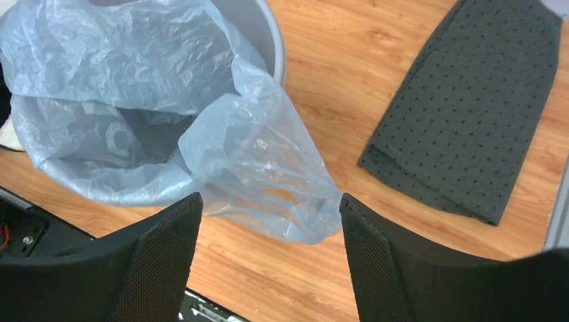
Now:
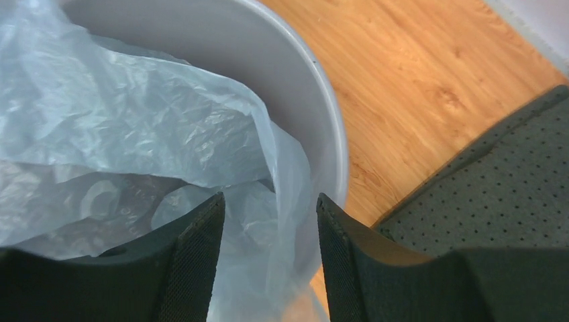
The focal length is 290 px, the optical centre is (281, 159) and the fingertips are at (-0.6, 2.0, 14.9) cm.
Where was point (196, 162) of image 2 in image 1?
[182, 84]
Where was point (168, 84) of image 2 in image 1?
[145, 19]
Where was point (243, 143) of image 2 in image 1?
[214, 66]
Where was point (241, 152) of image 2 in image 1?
[215, 75]
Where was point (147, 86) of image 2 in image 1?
[132, 22]
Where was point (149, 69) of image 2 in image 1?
[130, 10]
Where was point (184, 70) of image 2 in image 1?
[153, 4]
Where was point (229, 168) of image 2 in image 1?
[209, 92]
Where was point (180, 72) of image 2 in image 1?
[151, 7]
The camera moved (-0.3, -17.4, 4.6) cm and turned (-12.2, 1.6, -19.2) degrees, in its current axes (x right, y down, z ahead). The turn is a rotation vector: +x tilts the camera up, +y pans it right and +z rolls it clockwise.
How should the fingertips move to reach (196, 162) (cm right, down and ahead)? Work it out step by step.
Match in image 1: (182, 84)
Lens distortion: small
Without the rotation = (182, 84) rotated by (12.2, -1.6, 19.2) degrees = (207, -21)
Disparity in y = -21 - 162 = -183 px
Pixels from centre = -21 - 159 = -180 px
Depth = (focal length × move down - pixels from centre × move ahead) / disparity = (290 × (-17.4) - (-180) × 4.6) / (-183) = (-5046 - (-828)) / (-183) = -4218 / (-183) = 23.0 cm
Right of the camera = (x - centre x) × depth / focal length = (196 - 281) × 23.0 / 290 = -6.7 cm
Down from the camera = (y - centre y) × depth / focal length = (162 - 159) × 23.0 / 290 = 0.2 cm
From the fingertips = (right, down, depth) - fingertips = (-6.7, 0.2, 23.0) - (-0.6, 2.0, 14.9) = (-6.1, -1.8, 8.1) cm
If I closed now, would that point be between the fingertips? no
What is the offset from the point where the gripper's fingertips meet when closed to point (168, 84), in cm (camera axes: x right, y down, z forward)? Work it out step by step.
Match in image 1: (145, 19)
Lens distortion: small
Without the rotation = (145, 19) rotated by (12.2, -1.6, 19.2) degrees = (187, -117)
Disparity in y = -117 - 84 = -201 px
Pixels from centre = -117 - 159 = -276 px
Depth = (focal length × move down - pixels from centre × move ahead) / disparity = (290 × (-17.4) - (-276) × 4.6) / (-201) = (-5046 - (-1269.6)) / (-201) = -3776.4 / (-201) = 18.8 cm
Right of the camera = (x - centre x) × depth / focal length = (168 - 281) × 18.8 / 290 = -7.3 cm
Down from the camera = (y - centre y) × depth / focal length = (84 - 159) × 18.8 / 290 = -4.9 cm
From the fingertips = (right, down, depth) - fingertips = (-7.3, -4.9, 18.8) - (-0.6, 2.0, 14.9) = (-6.7, -6.9, 3.9) cm
If I closed now, would that point be between the fingertips? no
